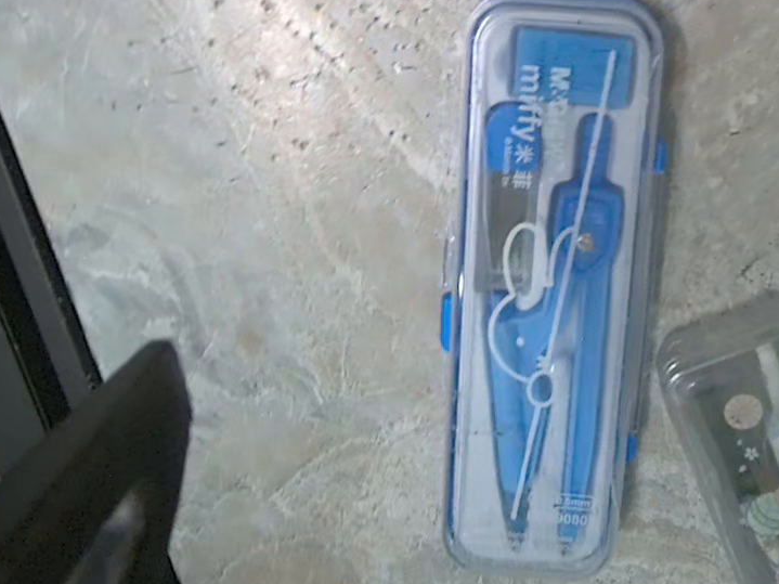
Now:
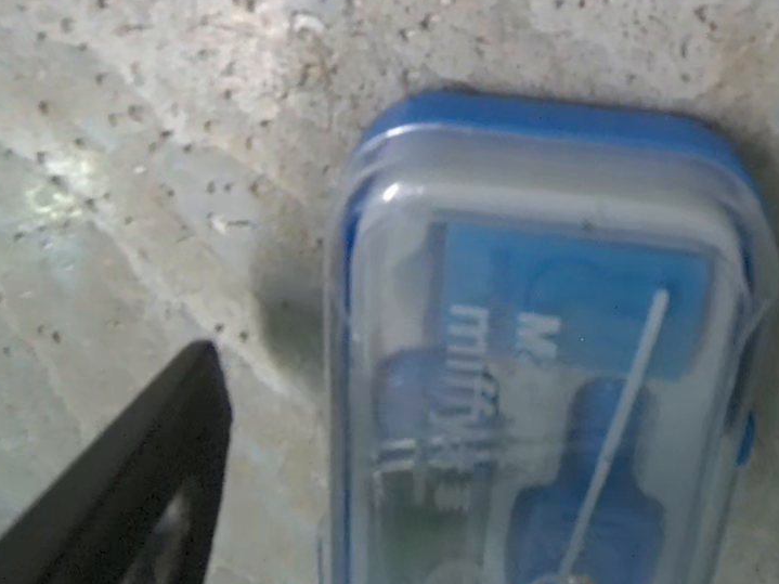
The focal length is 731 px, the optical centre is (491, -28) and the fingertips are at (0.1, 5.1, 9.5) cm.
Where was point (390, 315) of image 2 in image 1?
[492, 82]
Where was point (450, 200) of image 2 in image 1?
[519, 18]
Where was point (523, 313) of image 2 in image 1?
[552, 78]
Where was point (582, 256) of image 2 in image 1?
[578, 40]
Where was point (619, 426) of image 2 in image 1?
[596, 138]
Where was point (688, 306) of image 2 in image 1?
[625, 64]
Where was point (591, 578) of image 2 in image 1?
[589, 235]
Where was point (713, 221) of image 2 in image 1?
[635, 25]
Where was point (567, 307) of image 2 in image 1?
[572, 66]
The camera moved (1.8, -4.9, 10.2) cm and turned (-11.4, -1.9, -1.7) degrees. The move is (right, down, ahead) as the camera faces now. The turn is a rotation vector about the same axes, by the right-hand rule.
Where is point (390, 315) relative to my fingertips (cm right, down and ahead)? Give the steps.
Match in image 1: (492, 82)
Lens distortion: small
Without the rotation = (492, 82) rotated by (11.4, 1.9, 1.7) degrees = (515, -64)
Disparity in y = -64 - 315 = -379 px
Pixels from centre = -64 - (-28) = -36 px
Depth = (focal length * move down - pixels from centre * move ahead) / disparity = (731 * (-4.9) - (-36) * 10.2) / (-379) = (-3581.9 - (-367.2)) / (-379) = -3214.7 / (-379) = 8.5 cm
Right of the camera ~ -1.2 cm
Down from the camera ~ 3.7 cm
Offset = (right, down, depth) - fingertips = (-1.2, 3.7, 8.5) - (0.1, 5.1, 9.5) = (-1.3, -1.4, -1.0) cm
Between the fingers? maybe
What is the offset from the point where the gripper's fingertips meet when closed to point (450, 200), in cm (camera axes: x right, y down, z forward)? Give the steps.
Match in image 1: (519, 18)
Lens distortion: small
Without the rotation = (519, 18) rotated by (11.4, 1.9, 1.7) degrees = (544, -127)
Disparity in y = -127 - 200 = -327 px
Pixels from centre = -127 - (-28) = -99 px
Depth = (focal length * move down - pixels from centre * move ahead) / disparity = (731 * (-4.9) - (-99) * 10.2) / (-327) = (-3581.9 - (-1009.8)) / (-327) = -2572.1 / (-327) = 7.9 cm
Right of the camera ~ -0.4 cm
Down from the camera ~ 2.3 cm
Offset = (right, down, depth) - fingertips = (-0.4, 2.3, 7.9) - (0.1, 5.1, 9.5) = (-0.5, -2.8, -1.6) cm
Between the fingers? no
